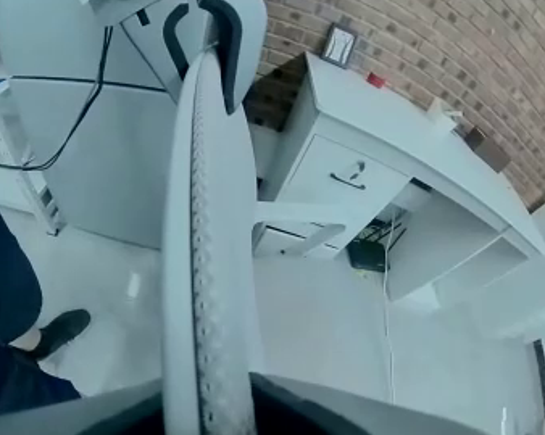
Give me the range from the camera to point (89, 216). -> 77.1 cm
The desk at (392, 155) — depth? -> 62.1 cm
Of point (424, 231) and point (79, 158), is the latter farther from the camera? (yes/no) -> No
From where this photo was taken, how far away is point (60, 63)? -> 37.6 cm
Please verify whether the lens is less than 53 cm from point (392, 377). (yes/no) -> No
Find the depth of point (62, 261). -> 73.3 cm
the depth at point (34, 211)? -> 67.5 cm
